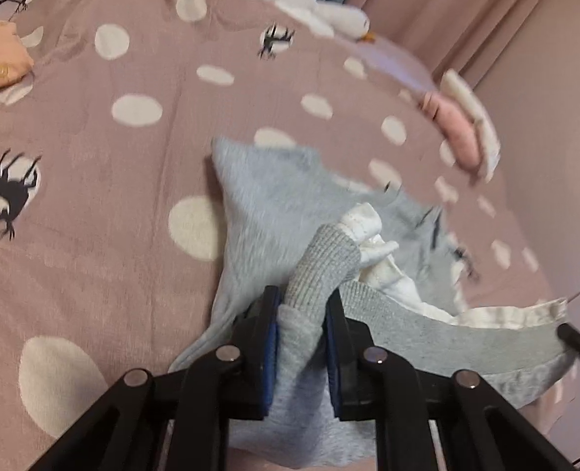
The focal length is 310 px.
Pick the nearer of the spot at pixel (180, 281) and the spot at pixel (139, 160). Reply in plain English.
Of the spot at pixel (180, 281) and the spot at pixel (139, 160), nearest the camera position is the spot at pixel (180, 281).
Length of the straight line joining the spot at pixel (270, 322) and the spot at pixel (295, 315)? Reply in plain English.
The straight-line distance between the spot at pixel (270, 322) and the spot at pixel (295, 315) is 1.1 cm.
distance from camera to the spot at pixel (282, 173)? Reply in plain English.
Along the camera's viewing axis, the spot at pixel (282, 173) is 36.5 cm out.
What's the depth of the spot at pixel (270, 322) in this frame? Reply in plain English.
The estimated depth of the spot at pixel (270, 322) from the camera is 9.6 cm.
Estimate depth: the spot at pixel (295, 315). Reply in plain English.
The estimated depth of the spot at pixel (295, 315) from the camera is 10.4 cm.
